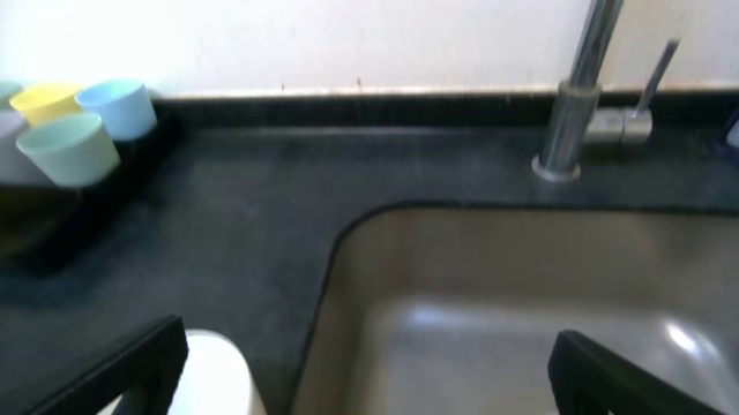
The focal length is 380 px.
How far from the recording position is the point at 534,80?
0.443 m

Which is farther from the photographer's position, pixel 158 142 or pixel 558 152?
pixel 158 142

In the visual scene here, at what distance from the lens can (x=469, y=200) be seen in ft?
1.237

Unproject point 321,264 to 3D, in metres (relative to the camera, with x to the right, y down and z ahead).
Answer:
(-0.040, 0.047, 0.330)

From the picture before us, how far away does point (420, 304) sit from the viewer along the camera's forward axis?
39.2cm

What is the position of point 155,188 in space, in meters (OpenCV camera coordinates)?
(-0.246, -0.026, 0.437)

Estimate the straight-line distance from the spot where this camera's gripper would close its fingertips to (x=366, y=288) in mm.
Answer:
287

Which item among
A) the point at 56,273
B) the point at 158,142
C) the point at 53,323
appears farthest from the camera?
the point at 158,142

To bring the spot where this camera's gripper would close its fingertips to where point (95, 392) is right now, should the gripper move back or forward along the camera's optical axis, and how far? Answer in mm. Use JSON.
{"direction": "back", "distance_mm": 31}

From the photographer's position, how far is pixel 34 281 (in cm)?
34.8

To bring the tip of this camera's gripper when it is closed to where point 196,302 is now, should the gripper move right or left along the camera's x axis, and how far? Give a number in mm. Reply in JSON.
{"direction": "left", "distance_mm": 142}

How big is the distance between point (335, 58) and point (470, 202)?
237 millimetres

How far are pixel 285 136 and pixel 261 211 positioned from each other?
14.5 cm

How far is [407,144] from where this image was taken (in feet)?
1.499

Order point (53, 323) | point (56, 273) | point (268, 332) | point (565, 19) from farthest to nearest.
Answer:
1. point (565, 19)
2. point (56, 273)
3. point (53, 323)
4. point (268, 332)

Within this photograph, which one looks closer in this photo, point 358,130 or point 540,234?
point 540,234

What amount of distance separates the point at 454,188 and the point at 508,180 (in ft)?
0.190

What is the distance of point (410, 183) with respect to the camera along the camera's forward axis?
0.403m

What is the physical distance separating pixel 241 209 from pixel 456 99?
0.910 feet

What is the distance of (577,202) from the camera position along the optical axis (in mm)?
361

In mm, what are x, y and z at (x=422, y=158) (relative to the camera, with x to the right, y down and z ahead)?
(62, -61, 434)

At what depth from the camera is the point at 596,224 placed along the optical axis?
361 mm

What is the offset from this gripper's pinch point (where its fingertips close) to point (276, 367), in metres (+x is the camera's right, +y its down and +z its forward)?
(-0.064, 0.075, 0.167)

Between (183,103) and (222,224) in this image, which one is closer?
(222,224)

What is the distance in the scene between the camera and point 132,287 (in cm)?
33.2

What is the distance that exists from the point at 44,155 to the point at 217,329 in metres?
0.247

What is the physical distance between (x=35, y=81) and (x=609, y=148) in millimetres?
749
